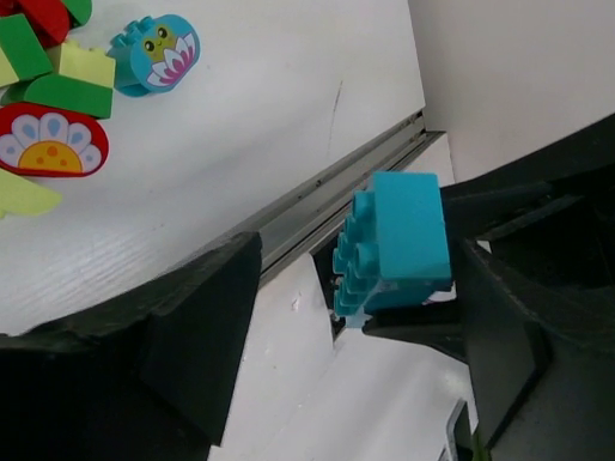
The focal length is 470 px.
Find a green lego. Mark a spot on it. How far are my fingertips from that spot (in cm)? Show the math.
Where the fingertips would meet: at (354, 246), depth ≈ 14.9 cm
Green lego: at (64, 92), depth ≈ 26.7 cm
Ahead = object depth - fingertip depth = 26.7 - 14.9 = 11.8 cm
Right of the fingertips ≈ -17.2 cm
Down from the fingertips ≈ -7.4 cm
Total distance = √(ahead² + right² + down²) = √(11.8² + (-17.2)² + (-7.4)²) = 22.1 cm
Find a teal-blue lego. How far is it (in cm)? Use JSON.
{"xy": [390, 255], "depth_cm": 12.4}
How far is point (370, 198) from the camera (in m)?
0.13
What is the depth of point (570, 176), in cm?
15.9
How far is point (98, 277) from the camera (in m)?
0.32
